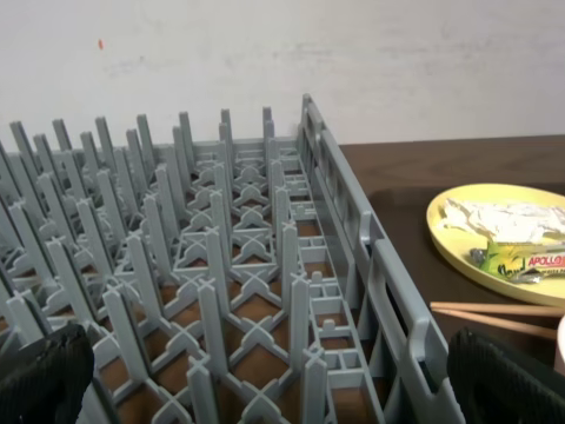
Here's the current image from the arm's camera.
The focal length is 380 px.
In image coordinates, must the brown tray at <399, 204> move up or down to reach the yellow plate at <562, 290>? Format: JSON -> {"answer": "down"}
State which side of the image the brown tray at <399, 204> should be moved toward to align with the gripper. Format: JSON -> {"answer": "left"}
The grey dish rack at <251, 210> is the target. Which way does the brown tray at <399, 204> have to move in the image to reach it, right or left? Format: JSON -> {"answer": "left"}
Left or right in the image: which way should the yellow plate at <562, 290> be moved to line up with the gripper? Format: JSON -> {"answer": "left"}
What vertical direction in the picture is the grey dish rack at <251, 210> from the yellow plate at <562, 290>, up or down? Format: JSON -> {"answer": "up"}
